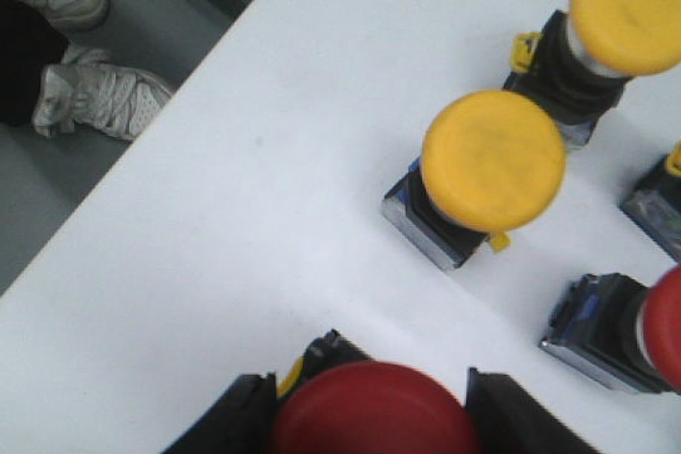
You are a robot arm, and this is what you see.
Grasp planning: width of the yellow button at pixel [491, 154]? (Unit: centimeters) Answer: Approx. 3.7 cm.
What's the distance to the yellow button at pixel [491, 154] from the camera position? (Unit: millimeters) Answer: Approx. 161 mm.
